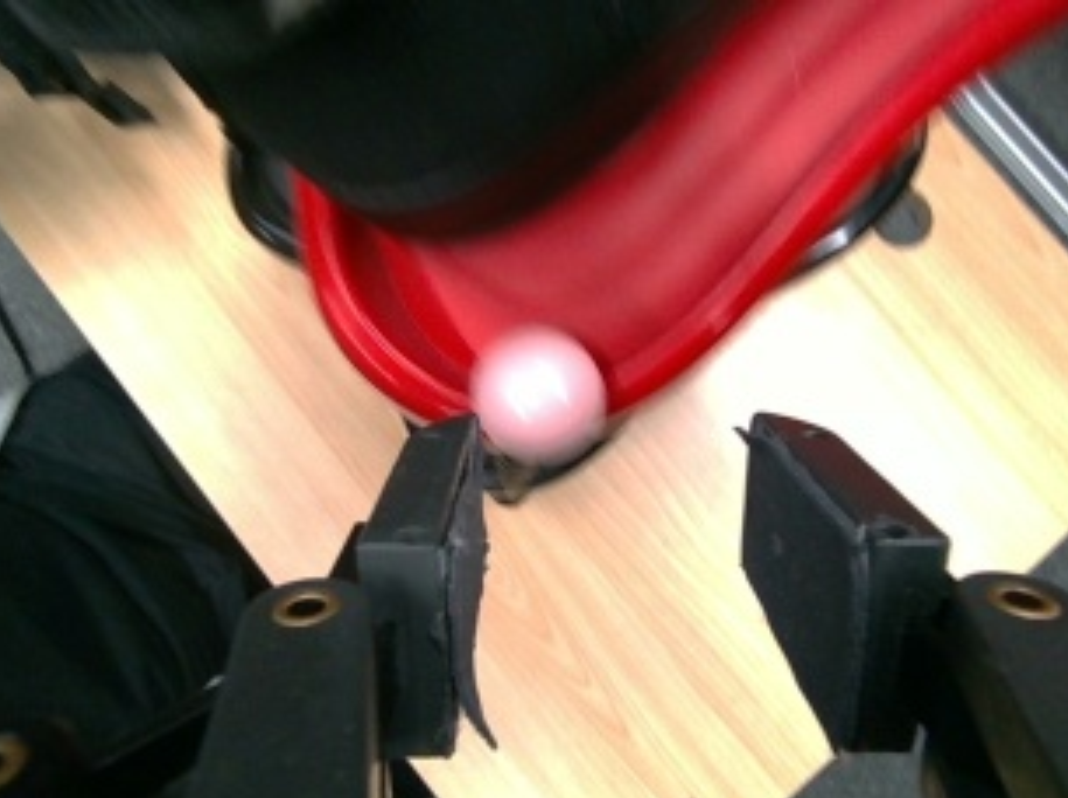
How wide is the pink ball at (534,376), so I know how far to open the claw, in centimetres? Answer in JSON.
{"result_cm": 3.1}
Along the viewing direction, how far away is the pink ball at (534,376), in centimetres? Answer in JSON.
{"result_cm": 17.2}
